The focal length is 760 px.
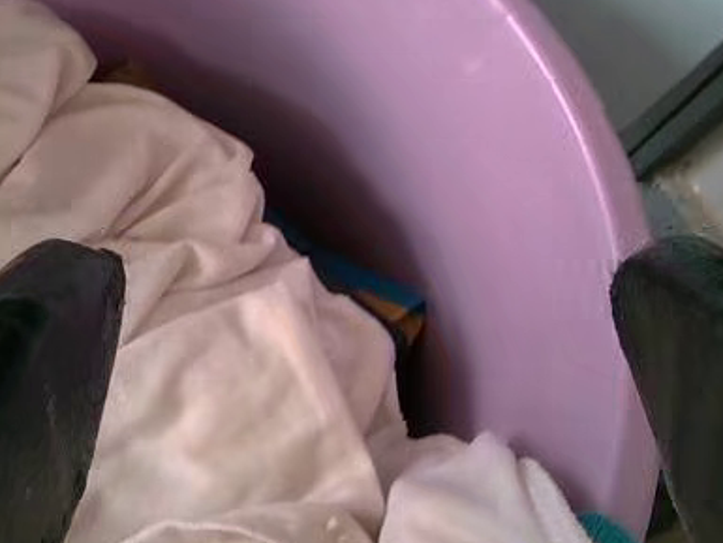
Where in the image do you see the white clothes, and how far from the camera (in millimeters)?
[218,399], 227 millimeters

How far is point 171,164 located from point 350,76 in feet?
0.24

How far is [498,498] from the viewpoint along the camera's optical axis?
19.6 cm

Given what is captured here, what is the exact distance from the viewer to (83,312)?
3.33 inches

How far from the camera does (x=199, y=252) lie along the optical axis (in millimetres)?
250

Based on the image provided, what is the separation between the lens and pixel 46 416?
73 mm

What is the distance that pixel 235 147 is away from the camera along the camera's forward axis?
0.28 m

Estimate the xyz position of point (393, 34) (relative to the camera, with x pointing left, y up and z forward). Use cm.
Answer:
(-1.1, 7.9, 25.1)

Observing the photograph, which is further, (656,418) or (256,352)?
(256,352)

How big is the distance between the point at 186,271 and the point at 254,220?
1.69 inches

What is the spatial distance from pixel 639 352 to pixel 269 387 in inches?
5.81

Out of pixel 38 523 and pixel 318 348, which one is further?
pixel 318 348

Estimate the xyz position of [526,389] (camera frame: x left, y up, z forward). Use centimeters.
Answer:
(-5.0, -3.5, 23.7)

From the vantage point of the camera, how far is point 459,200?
268 millimetres

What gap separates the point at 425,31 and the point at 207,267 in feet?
0.34

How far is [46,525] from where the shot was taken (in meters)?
0.08

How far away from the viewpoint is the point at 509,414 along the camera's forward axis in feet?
0.81

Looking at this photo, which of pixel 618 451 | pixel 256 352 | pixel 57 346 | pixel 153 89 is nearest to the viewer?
pixel 57 346
